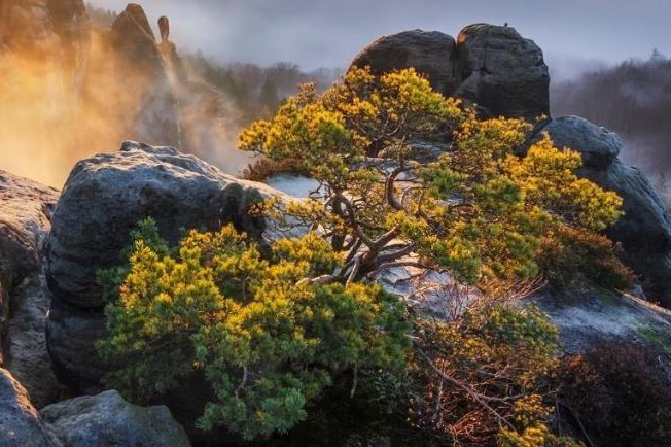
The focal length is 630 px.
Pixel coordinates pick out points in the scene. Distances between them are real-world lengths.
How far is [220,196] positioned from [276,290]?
6.30 m

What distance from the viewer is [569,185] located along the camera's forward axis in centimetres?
1927

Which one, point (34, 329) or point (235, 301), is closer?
point (235, 301)

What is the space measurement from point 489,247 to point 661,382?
9.70 meters

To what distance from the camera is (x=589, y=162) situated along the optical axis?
43.8 m

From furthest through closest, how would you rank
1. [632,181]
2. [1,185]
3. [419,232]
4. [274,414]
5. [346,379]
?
[632,181], [1,185], [346,379], [419,232], [274,414]

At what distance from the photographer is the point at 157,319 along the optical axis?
13.4 meters

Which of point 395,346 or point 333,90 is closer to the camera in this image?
point 395,346

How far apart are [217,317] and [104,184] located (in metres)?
6.38

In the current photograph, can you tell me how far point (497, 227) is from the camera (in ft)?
51.9

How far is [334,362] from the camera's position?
51.7 ft

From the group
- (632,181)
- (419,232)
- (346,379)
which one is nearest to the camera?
(419,232)

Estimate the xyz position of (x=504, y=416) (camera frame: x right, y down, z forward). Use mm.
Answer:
(4359, 5122, 18983)

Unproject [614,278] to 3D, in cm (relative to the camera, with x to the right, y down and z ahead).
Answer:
(1129, 213, 2964)

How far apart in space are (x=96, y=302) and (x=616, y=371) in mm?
16321

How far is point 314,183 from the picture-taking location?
39.9 meters

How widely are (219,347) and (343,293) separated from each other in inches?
129

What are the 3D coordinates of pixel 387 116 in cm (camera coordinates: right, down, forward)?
(146, -321, 1933)

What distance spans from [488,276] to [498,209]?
278 cm

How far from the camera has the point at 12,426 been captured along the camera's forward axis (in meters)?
11.9

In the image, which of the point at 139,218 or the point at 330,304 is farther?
the point at 139,218

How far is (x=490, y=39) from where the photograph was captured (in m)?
49.7

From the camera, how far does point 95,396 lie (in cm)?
1478
